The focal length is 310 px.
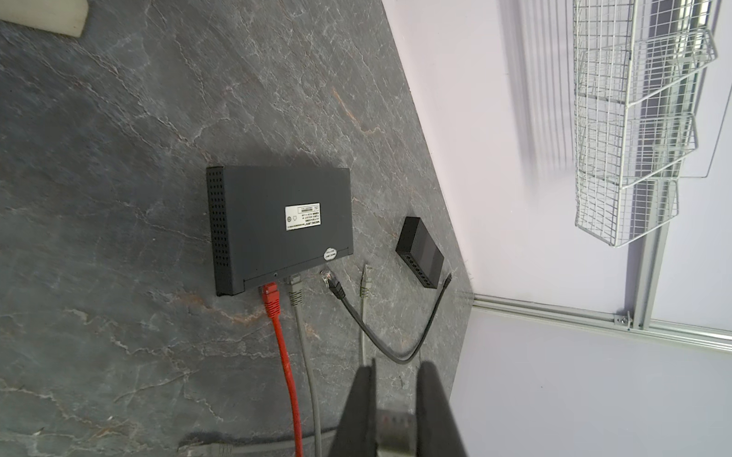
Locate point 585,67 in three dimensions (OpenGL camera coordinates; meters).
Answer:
(0.304, 0.208, -0.393)

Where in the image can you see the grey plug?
[395,434]

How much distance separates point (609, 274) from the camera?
2.244 ft

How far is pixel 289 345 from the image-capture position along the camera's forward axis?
0.351 meters

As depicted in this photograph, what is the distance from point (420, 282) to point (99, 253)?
48.3 cm

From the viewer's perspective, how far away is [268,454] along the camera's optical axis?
0.334 m

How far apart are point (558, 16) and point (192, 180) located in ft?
1.667

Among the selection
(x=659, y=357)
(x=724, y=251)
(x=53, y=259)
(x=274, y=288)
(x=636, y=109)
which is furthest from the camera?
(x=659, y=357)

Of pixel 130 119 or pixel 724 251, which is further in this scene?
pixel 724 251

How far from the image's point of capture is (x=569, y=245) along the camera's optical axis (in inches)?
26.70

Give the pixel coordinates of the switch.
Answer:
[281,221]

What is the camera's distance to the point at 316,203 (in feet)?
1.106

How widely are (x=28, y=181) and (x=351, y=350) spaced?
1.152 ft

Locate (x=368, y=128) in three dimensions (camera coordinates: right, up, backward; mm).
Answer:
(5, 139, -449)

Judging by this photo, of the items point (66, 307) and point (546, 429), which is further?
point (546, 429)

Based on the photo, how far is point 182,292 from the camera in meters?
0.260

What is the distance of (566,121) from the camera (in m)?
0.501

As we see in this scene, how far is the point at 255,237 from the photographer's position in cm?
28.0

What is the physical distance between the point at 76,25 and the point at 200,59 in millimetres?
78
